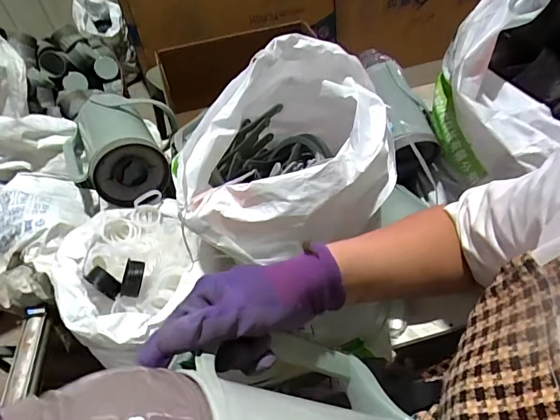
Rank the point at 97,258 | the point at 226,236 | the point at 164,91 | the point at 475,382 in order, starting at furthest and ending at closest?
the point at 164,91, the point at 97,258, the point at 226,236, the point at 475,382

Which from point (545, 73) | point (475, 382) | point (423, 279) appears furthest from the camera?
point (545, 73)

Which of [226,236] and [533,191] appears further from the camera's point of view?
[226,236]

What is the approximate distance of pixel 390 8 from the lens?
2.421 m

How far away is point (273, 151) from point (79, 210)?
502mm

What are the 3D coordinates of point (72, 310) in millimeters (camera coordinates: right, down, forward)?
(-355, 172, 695)

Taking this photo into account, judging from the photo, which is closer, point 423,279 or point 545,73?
point 423,279

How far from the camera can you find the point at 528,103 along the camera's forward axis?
2.200ft

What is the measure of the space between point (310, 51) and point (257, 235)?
0.343 metres

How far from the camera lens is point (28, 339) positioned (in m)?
0.921

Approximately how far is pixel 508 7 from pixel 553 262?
0.621 meters

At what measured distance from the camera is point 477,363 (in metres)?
0.263

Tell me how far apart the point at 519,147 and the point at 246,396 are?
55.9 centimetres

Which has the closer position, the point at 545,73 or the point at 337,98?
the point at 337,98

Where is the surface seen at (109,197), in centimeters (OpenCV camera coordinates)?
(-38.6, -2.8, 91.6)

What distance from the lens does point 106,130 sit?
1051 millimetres

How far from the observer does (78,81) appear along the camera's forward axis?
5.850 feet

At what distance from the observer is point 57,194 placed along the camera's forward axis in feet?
3.389

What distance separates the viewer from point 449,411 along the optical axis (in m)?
0.269

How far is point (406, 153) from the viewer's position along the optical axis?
1066mm

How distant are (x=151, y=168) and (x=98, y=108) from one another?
0.235 meters

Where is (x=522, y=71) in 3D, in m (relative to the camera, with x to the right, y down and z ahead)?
(0.548, -0.314, 0.916)

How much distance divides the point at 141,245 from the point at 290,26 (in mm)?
1538
